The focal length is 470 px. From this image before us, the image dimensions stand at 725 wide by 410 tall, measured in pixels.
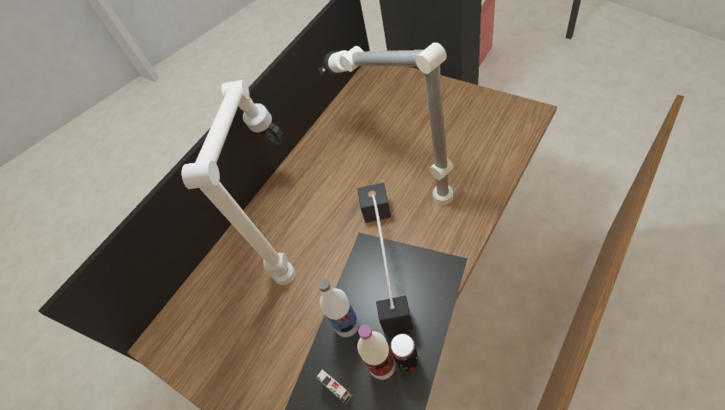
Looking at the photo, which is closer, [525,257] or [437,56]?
[437,56]

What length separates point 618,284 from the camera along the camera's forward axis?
2.059 m

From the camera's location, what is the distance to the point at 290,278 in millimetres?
1529

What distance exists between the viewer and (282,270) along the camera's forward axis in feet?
4.852

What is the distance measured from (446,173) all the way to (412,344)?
546mm

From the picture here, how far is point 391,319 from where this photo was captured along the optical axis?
131.3 cm

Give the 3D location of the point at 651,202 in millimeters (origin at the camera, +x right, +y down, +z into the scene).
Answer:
(1373, -10, 2246)

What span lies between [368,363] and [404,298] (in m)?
0.215

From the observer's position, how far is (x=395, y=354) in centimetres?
122.2

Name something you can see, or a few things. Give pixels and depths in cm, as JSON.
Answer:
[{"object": "box", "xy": [333, 386], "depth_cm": 126.8}, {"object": "bottle", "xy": [338, 309], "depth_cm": 125.5}, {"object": "jar", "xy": [404, 352], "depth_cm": 122.0}]

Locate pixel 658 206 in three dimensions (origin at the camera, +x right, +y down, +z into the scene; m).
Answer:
(1.399, 0.006, 2.229)

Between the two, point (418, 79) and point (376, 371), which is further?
point (418, 79)

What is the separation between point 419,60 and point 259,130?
0.605 meters

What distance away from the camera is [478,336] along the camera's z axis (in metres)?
2.038

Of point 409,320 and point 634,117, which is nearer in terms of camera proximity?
point 409,320

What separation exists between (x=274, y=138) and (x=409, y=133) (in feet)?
1.733

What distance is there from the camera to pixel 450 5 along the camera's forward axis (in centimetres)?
192.3

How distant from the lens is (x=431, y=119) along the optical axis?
1305 millimetres
